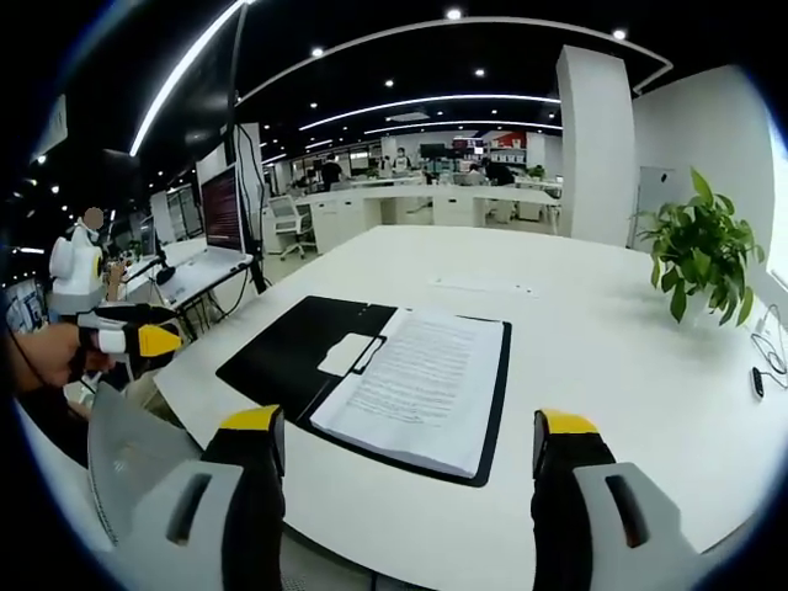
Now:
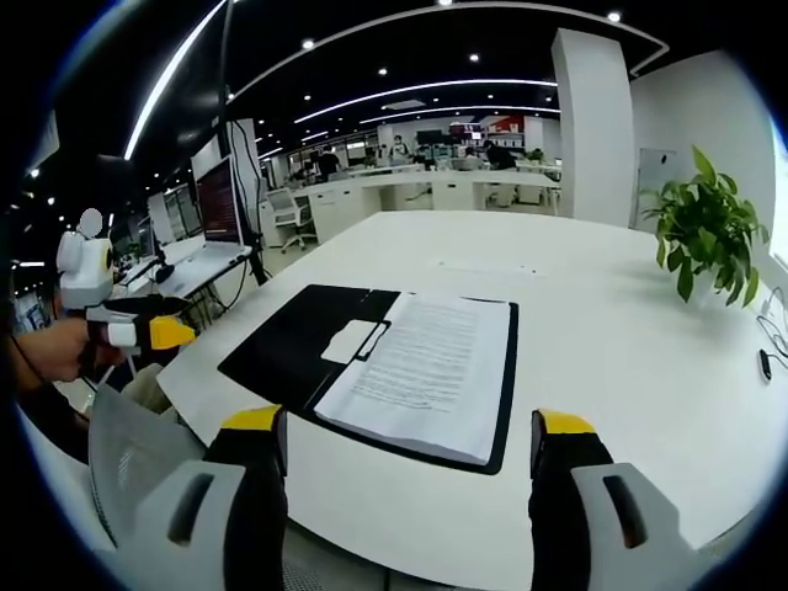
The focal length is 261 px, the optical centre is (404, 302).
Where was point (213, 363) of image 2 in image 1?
[211, 368]
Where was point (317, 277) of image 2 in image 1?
[315, 289]
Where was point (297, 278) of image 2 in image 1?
[296, 289]
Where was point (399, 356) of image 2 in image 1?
[394, 371]
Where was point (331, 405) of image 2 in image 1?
[326, 416]
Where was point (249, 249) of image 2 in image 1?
[250, 257]
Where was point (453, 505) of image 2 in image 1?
[442, 515]
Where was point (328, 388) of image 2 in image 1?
[323, 399]
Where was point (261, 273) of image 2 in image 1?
[261, 281]
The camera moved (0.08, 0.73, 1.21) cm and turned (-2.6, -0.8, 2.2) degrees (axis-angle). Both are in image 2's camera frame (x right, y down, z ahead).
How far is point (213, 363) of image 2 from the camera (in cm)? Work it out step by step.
Match in image 1: (211, 368)
Lens distortion: too large to triangulate
Depth ≈ 40.3 cm
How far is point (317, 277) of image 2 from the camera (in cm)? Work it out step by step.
Match in image 1: (315, 289)
Lens distortion: small
With the camera's turn undone = (315, 289) rotated by (2.6, 0.8, -2.2) degrees = (318, 281)
Parallax in y = 281 - 277 = 4 px, too small to triangulate
Depth ≈ 66.6 cm
